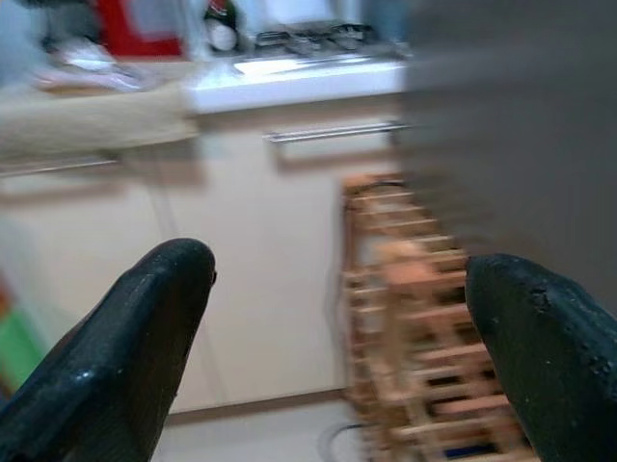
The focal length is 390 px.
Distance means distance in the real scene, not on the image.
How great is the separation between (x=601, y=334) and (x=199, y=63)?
88.8 centimetres

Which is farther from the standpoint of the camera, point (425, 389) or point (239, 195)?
point (239, 195)

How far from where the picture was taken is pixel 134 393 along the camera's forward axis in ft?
0.205

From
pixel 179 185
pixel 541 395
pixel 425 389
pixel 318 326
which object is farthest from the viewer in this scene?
pixel 318 326

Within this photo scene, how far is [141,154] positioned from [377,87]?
367 millimetres

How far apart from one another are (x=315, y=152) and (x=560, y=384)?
558 mm

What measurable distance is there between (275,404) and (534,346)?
0.984 metres

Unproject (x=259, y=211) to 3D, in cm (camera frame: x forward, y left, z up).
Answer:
(65.0, 7.7, 2.5)

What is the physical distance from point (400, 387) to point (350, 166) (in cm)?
33.0

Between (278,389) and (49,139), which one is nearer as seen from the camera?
(49,139)

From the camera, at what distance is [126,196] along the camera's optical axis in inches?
24.30

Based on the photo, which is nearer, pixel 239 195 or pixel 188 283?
pixel 188 283

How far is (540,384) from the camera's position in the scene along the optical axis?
72 mm

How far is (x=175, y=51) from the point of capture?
2.827 feet

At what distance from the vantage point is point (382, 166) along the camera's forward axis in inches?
24.52

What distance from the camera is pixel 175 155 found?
0.590m

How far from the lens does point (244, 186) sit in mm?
625

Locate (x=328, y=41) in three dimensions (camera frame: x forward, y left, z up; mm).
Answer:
(829, -47, 393)

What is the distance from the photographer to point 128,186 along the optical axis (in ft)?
1.995

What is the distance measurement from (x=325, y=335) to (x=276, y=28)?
71.7 cm

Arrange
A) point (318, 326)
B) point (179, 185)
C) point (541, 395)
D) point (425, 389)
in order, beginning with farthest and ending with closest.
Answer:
point (318, 326), point (179, 185), point (425, 389), point (541, 395)

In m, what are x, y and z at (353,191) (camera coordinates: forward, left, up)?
(0.639, -0.077, 0.057)

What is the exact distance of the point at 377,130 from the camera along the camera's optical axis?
592 millimetres
